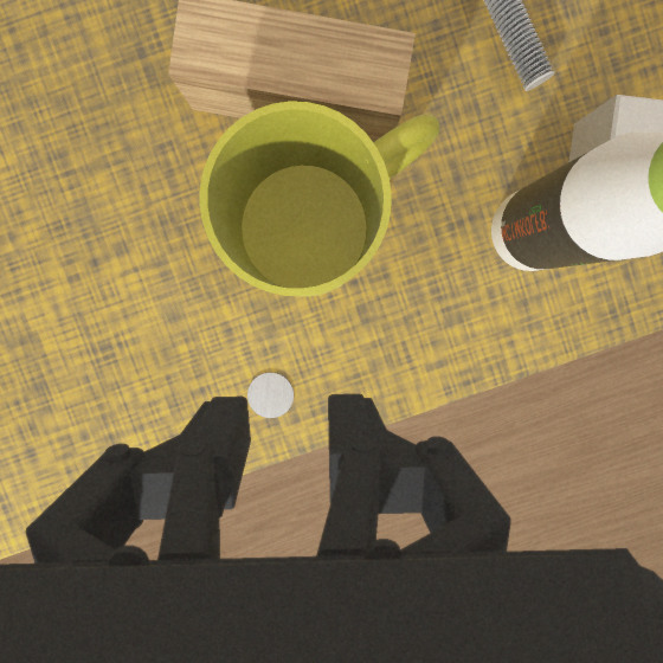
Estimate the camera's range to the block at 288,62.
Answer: Around 218 millimetres.
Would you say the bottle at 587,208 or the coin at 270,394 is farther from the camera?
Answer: My answer is the coin.
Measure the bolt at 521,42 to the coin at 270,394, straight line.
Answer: The distance is about 223 millimetres.
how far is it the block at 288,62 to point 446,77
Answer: 93 millimetres or so.
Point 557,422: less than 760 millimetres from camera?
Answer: No
